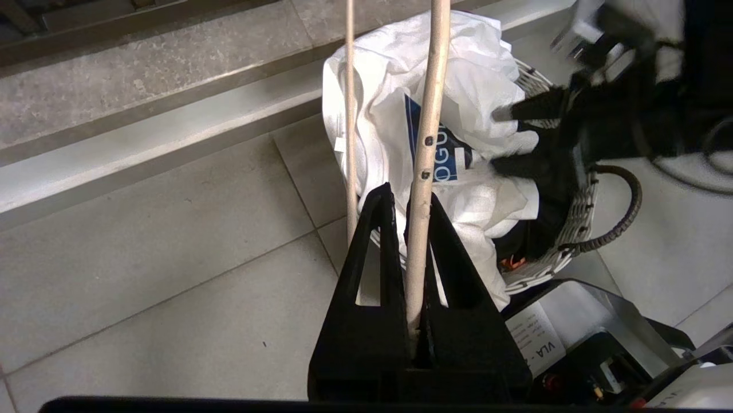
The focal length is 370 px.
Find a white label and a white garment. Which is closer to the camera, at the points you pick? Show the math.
White label: at (535, 337), depth ≈ 59.3 cm
White garment: at (487, 199), depth ≈ 38.2 cm
Compare the depths: 38.2 < 59.3
Answer: white garment
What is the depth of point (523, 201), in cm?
40.0
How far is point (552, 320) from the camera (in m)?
0.606
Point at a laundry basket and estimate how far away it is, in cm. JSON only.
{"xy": [535, 273], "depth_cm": 52.3}
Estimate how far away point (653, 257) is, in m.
0.989
